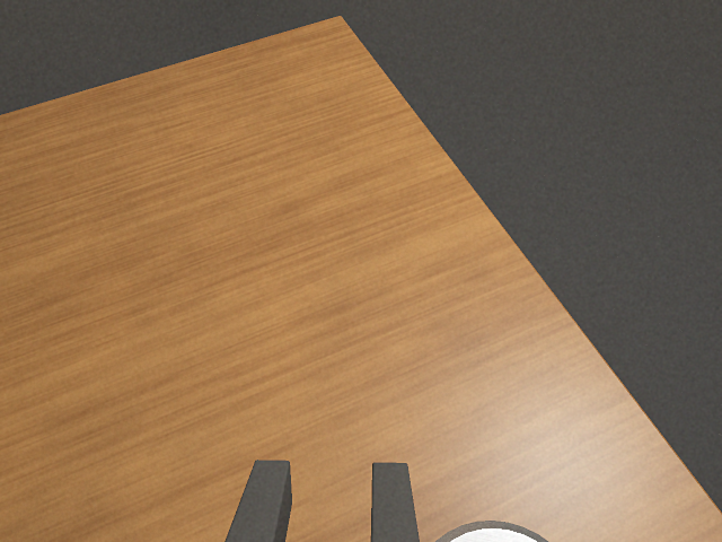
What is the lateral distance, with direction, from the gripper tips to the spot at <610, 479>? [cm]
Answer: 15.1 cm right
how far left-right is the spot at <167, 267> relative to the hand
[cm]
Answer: 15.0 cm left
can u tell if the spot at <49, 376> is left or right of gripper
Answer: left
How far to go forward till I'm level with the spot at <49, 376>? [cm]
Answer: 23.8 cm
